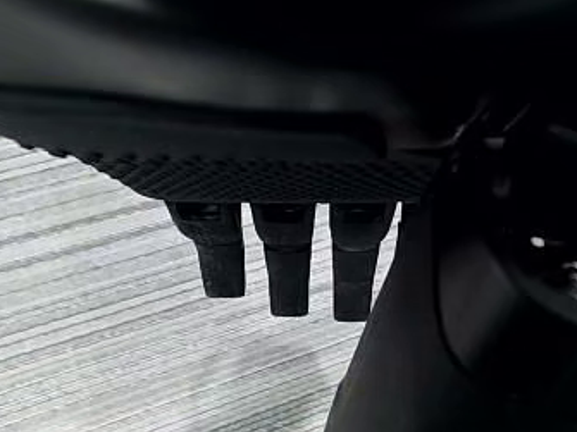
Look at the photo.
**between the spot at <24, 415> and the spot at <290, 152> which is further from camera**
spot at <24, 415>

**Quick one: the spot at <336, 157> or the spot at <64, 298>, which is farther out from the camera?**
spot at <64, 298>

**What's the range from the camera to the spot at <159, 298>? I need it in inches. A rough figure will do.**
23

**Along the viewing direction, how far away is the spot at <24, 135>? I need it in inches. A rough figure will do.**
3

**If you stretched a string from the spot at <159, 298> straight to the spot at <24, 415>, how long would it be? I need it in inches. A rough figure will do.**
7

